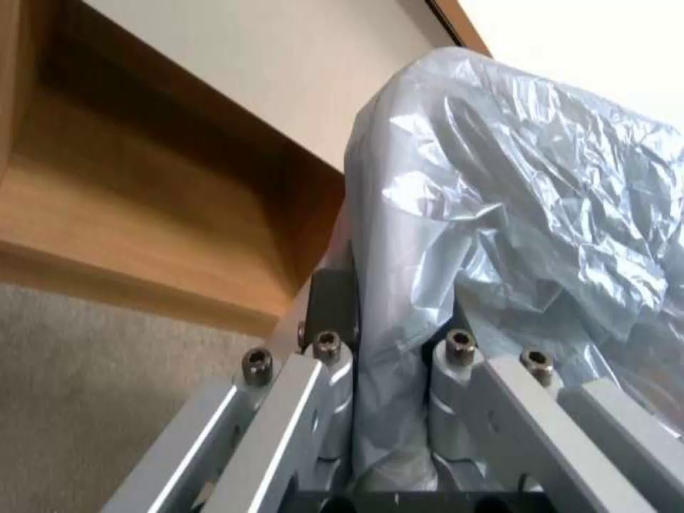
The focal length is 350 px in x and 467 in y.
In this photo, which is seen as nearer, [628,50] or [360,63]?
[360,63]

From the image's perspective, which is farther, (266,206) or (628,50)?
(628,50)

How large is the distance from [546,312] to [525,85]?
0.205 feet

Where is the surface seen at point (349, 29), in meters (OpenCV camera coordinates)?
(0.005, -0.142, 0.287)

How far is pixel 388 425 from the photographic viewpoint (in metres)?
0.098

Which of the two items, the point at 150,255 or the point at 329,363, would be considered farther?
the point at 150,255

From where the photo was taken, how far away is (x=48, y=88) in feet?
1.426

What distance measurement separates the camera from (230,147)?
0.639 metres

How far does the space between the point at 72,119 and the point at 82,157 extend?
0.049 metres

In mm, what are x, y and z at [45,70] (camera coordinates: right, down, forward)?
(-383, -183, 444)

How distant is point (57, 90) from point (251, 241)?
286mm

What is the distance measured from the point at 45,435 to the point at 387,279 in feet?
1.324

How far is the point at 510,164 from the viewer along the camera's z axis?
0.117 metres

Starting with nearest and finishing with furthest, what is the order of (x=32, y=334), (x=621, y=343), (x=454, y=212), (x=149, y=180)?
1. (x=454, y=212)
2. (x=621, y=343)
3. (x=32, y=334)
4. (x=149, y=180)

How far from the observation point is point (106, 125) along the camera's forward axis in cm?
47.1

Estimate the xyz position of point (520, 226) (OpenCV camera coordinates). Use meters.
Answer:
(0.062, -0.008, 0.121)

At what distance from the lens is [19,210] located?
346 millimetres

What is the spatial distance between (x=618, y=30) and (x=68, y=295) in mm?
1104

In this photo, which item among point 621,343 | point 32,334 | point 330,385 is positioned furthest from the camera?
point 32,334

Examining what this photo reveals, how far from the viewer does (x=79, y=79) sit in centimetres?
47.5

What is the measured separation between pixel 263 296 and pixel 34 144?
11.75 inches

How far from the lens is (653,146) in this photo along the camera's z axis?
133 mm

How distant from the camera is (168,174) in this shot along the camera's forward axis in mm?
507
